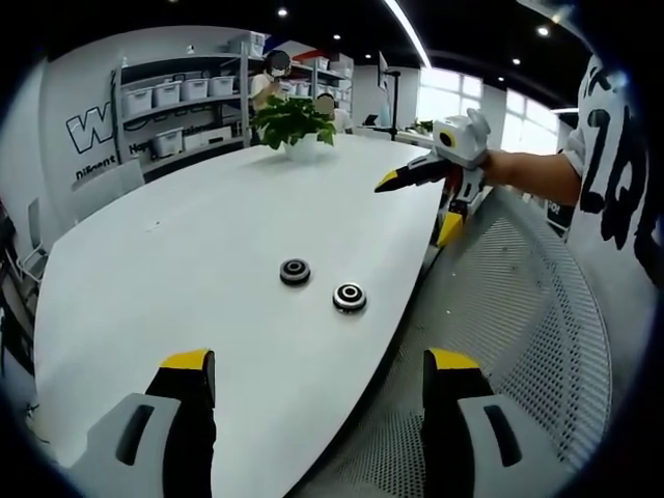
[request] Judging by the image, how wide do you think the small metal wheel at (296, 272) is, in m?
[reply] 0.04 meters
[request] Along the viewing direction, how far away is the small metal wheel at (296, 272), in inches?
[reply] 12 inches
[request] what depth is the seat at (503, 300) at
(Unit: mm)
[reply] 164 millimeters
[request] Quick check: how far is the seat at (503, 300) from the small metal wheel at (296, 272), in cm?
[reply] 26 centimeters
